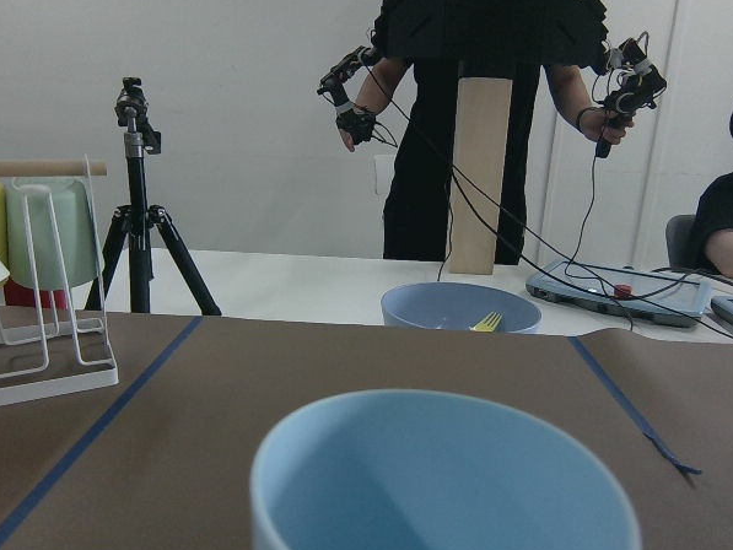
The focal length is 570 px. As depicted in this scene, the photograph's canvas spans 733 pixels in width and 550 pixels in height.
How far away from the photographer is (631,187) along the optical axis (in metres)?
2.442

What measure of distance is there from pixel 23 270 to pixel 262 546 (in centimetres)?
43.2

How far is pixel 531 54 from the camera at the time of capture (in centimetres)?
108.7

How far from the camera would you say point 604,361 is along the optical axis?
1.777ft

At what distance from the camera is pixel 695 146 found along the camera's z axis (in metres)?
2.393

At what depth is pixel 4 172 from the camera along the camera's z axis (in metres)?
0.433

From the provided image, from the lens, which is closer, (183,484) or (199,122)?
(183,484)

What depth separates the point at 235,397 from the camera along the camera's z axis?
0.450 m

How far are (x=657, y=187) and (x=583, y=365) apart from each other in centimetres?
221.4

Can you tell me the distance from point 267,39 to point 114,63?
624mm

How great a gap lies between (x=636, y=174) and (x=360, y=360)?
2280 mm

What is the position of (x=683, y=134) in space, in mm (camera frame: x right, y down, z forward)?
(1319, -586, 2381)

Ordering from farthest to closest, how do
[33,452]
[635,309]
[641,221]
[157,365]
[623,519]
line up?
[641,221]
[635,309]
[157,365]
[33,452]
[623,519]

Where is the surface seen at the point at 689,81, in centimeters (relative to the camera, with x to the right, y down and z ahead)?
(131.2, -78.6, 232.4)

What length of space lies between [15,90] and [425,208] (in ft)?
6.128

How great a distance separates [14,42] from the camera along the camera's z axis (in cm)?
228.6

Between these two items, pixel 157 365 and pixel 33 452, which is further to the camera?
pixel 157 365

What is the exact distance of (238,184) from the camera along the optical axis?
2454 mm

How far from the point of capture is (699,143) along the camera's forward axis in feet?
7.842

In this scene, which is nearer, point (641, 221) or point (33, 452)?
point (33, 452)

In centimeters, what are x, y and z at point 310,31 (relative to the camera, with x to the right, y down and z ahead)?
(-22.4, -96.6, 228.1)

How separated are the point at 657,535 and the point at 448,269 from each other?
0.902 metres

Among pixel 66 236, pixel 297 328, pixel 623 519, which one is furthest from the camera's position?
pixel 297 328
